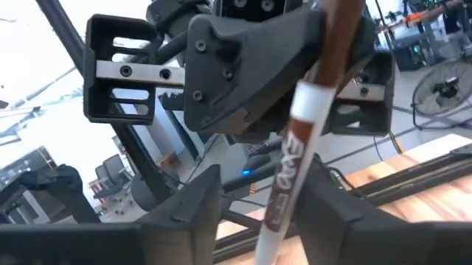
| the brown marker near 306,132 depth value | 7.5 centimeters |
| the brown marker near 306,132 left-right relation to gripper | Right |
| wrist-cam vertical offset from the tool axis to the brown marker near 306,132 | Up by 3.0 centimeters |
